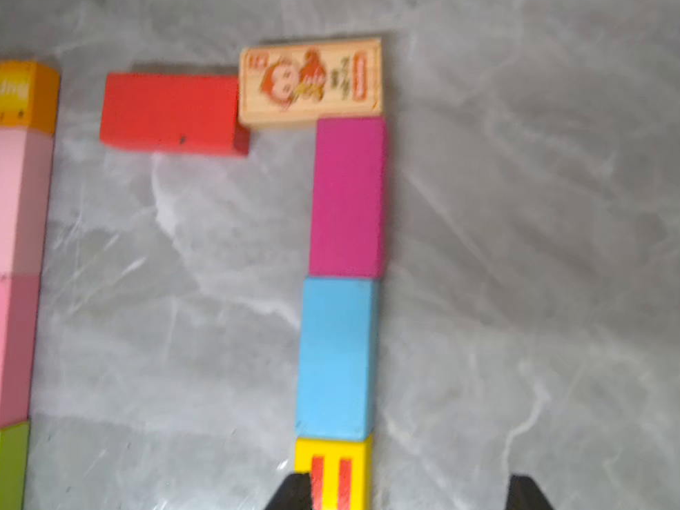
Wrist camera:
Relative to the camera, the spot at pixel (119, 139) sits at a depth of 21 cm.
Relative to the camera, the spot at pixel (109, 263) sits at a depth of 23 cm.
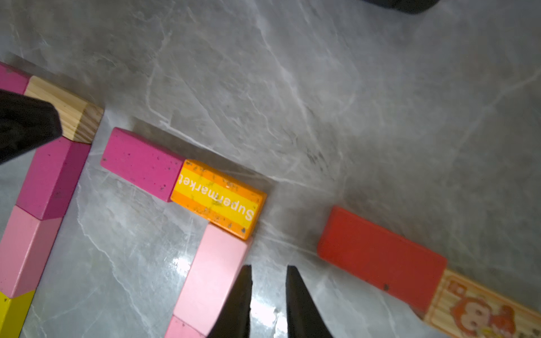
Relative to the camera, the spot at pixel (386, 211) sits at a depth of 12 cm.
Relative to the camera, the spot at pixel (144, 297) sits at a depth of 14 cm.
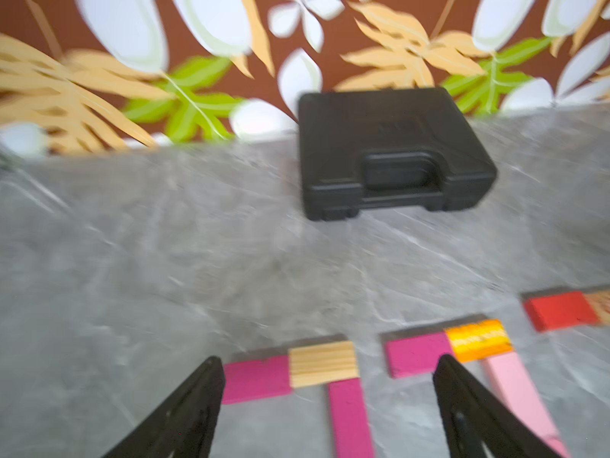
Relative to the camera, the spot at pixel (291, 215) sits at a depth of 34 cm.
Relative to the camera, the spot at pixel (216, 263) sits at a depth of 31 cm.
